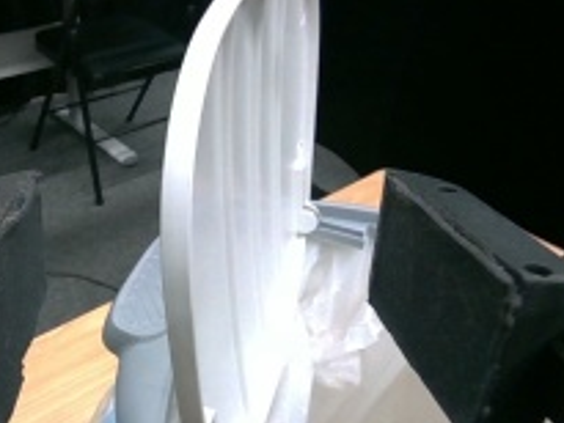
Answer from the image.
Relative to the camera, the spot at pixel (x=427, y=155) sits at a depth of 1.6 metres.
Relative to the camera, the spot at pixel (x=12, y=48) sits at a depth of 1.9 metres.
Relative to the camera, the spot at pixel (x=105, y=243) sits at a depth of 1.7 metres.
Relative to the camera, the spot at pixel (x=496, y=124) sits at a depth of 1.4 metres.
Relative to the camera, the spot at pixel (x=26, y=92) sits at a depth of 2.3 metres.
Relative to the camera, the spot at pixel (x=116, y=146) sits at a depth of 2.1 metres.
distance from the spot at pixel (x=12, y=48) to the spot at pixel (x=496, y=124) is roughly 1.5 metres
